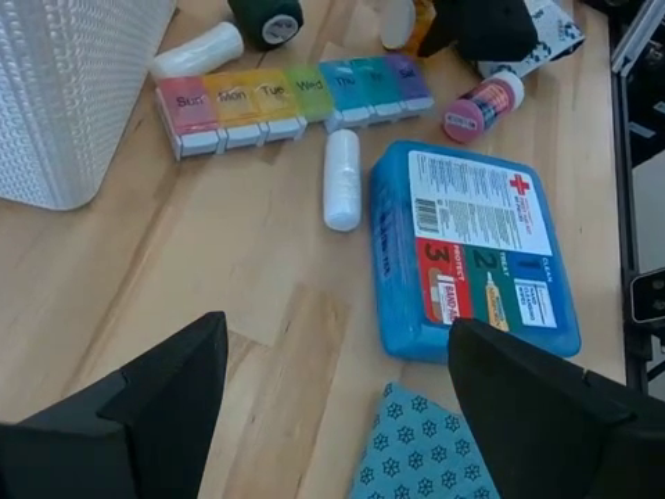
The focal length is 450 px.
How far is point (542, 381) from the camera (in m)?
0.071
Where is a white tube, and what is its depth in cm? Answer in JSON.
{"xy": [205, 53], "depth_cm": 33.8}
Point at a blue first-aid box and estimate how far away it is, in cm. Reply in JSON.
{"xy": [467, 255], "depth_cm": 30.1}
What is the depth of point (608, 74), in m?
0.523
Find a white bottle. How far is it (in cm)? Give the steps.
Position in the image: (341, 150)
Edge pixels: (324, 180), (360, 180)
Apparent span = 360 - 324 = 36 px
Physical span ≈ 2.6 cm
Distance = focal length · physical span / apparent span = 450 · 2.6 / 36 = 32.5 cm
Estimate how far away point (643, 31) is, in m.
0.518
